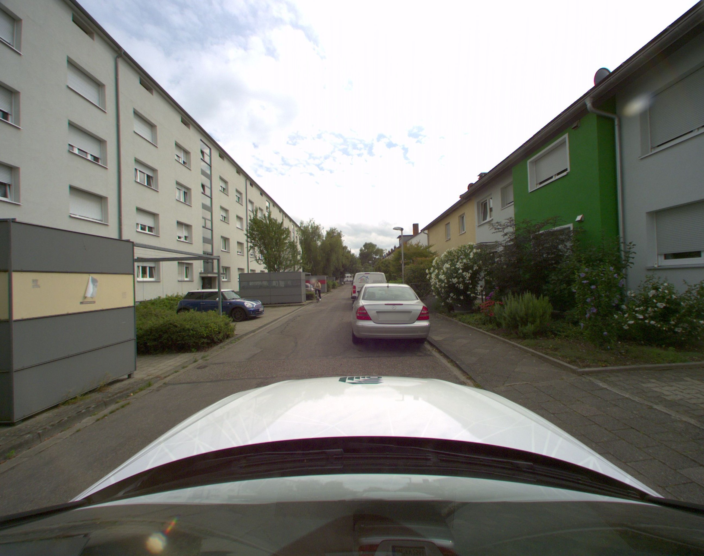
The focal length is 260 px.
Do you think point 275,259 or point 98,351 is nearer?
point 98,351

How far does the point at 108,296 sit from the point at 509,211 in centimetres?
1339

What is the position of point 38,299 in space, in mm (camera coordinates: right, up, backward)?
(-3789, -270, -3135)

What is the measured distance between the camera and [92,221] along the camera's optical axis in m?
12.6

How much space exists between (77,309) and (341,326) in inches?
243

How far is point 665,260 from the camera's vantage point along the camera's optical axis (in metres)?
6.15

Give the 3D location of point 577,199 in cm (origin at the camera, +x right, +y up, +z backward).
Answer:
(633, 219, -758)

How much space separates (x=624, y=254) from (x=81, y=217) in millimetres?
20358

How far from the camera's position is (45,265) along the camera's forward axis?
321 centimetres

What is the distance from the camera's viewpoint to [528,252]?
295 inches

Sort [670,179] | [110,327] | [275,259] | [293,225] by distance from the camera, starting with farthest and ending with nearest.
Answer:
[293,225], [275,259], [670,179], [110,327]

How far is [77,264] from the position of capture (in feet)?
11.7

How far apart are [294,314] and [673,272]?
493 inches

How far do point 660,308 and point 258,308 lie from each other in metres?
12.4

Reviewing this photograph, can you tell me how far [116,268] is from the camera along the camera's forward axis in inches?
165

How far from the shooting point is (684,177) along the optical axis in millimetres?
5536

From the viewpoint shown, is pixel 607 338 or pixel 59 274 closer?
pixel 59 274

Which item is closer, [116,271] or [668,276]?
[116,271]

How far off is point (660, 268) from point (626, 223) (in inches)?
53.6

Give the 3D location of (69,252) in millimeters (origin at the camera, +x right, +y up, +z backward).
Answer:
(-3838, 313, -3522)

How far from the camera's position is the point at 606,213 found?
688cm

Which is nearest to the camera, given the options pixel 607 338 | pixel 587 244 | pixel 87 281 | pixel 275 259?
pixel 87 281

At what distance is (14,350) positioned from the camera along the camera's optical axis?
2951 mm
